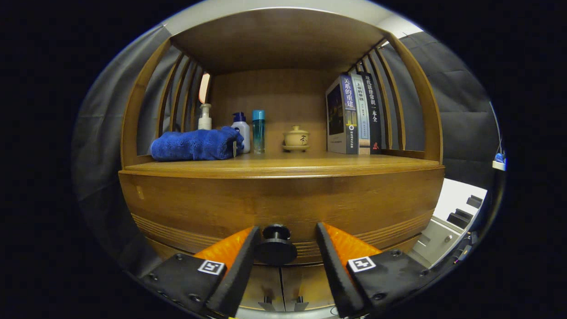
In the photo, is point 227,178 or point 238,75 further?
point 238,75

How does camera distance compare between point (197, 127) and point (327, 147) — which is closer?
point (197, 127)

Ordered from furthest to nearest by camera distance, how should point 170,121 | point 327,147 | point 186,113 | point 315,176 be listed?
point 327,147, point 186,113, point 170,121, point 315,176

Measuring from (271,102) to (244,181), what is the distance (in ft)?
1.428

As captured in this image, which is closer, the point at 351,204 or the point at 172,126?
the point at 351,204

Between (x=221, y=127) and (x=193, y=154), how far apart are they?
1.066 ft

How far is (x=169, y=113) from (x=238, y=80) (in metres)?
0.329

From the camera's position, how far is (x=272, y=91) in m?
0.493

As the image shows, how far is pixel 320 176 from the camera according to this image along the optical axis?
153mm

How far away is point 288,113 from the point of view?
50.4cm

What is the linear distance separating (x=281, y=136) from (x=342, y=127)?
230 mm

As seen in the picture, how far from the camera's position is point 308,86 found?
0.485 m

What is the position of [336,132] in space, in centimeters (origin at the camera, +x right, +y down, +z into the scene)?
(14.7, -8.6, 39.0)

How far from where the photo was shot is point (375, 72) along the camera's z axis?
0.900 feet

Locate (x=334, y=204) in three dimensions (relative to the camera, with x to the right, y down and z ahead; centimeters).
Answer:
(5.9, 6.1, 15.8)

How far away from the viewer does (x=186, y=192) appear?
0.157m

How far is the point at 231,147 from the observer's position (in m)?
0.284

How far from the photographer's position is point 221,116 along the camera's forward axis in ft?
1.679

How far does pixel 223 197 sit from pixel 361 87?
40.7 cm

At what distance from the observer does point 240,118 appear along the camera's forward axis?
447 millimetres

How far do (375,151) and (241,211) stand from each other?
1.115 feet

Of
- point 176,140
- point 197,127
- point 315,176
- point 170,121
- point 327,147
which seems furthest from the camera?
point 327,147

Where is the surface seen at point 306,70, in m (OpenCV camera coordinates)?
(0.089, -0.405, 0.476)
